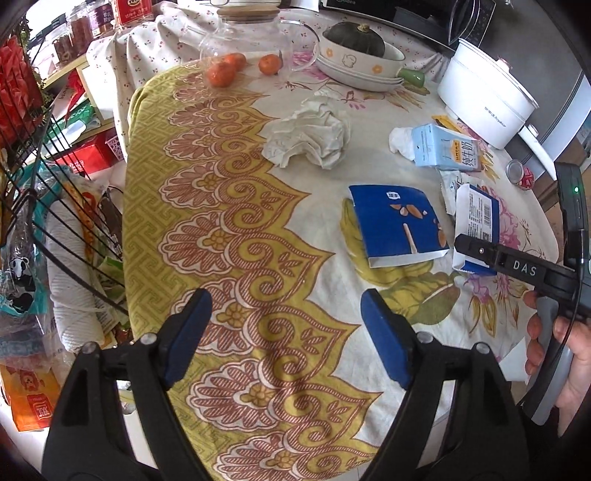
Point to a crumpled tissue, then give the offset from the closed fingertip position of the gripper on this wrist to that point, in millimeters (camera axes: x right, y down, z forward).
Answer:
(310,135), offset (23, -125, 65)

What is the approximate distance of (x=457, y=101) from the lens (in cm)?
30.6

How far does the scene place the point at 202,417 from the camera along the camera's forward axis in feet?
0.36

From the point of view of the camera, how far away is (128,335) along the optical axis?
17.1 cm

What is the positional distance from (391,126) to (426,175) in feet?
0.30

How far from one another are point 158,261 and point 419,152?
0.29 metres

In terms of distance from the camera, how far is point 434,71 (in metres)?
0.40

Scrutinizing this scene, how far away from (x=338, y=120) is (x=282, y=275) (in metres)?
0.15

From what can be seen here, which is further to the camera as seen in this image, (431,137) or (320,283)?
(431,137)

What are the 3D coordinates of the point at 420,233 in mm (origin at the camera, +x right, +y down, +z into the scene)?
(115, 1, 169)

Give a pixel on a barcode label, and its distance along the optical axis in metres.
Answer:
(476,222), 0.172 metres

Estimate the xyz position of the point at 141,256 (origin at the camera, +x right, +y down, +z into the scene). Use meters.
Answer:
(-0.117, 0.019, 0.157)

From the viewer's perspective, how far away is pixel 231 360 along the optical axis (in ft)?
0.44

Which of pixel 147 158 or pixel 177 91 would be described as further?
pixel 177 91

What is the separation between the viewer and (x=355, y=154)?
23.5cm

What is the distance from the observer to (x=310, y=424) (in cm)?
11.7

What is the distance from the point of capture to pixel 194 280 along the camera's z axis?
0.16m

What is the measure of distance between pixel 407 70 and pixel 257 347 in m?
0.42

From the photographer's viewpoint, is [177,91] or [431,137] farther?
[177,91]
